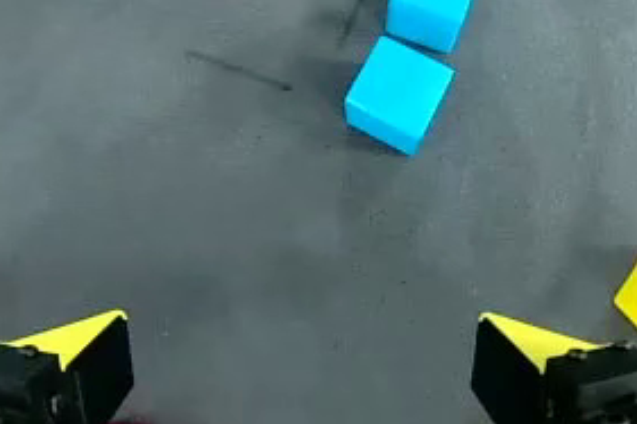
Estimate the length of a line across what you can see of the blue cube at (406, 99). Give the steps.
Real size ≈ 3.0 cm
Edges: (359, 76), (434, 113)
Apparent size = √((434 - 359)² + (113 - 76)²) = 84 px
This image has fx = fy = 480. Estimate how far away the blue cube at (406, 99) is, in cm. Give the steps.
Depth = focal length · real size / apparent size = 480 · 3.0 / 84 = 17.1 cm
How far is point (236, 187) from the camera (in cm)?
19.5
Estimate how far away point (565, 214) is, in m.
0.18
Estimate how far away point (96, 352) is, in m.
0.09
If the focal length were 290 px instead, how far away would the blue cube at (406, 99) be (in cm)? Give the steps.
Depth = focal length · real size / apparent size = 290 · 3.0 / 84 = 10.4 cm
